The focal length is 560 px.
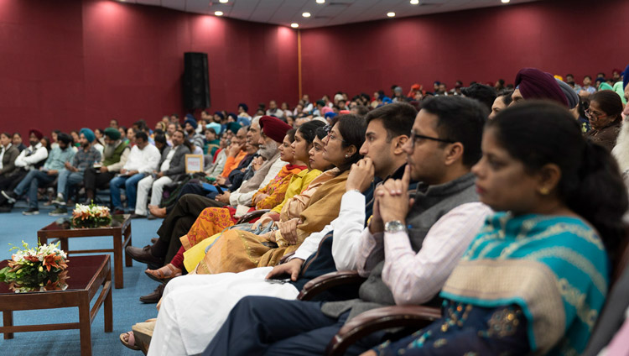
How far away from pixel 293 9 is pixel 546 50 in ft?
21.9

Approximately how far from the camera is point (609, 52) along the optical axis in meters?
14.0

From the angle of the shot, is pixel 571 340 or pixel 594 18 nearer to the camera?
pixel 571 340

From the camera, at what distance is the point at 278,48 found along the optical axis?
54.9 ft

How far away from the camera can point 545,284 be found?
1.04m

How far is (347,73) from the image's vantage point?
17.1 m

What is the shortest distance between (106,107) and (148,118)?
3.75 ft

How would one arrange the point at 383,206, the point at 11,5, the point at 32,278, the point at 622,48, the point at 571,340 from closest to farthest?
the point at 571,340 < the point at 383,206 < the point at 32,278 < the point at 11,5 < the point at 622,48

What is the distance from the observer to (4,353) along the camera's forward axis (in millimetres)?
2875

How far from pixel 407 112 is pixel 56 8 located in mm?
12077

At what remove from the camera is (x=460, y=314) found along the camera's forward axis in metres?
1.21

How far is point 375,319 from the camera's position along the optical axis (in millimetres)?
1427

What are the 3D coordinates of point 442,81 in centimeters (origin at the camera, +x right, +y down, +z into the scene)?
(359, -272, 1580)

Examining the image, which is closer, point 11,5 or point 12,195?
point 12,195

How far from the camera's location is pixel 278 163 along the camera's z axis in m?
4.20

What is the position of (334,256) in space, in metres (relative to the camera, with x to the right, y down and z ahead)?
(0.07, 0.28, 2.01)

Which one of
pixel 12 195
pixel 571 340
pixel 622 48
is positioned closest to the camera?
pixel 571 340

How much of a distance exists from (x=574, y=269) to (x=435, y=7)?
14.9 meters

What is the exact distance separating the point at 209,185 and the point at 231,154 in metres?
0.79

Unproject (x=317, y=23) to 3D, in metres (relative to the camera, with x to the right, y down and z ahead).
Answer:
(0.09, -4.56, 16.58)

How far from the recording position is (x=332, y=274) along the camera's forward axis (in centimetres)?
191

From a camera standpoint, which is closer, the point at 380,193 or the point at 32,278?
the point at 380,193

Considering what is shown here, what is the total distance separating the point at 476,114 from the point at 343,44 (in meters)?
15.9
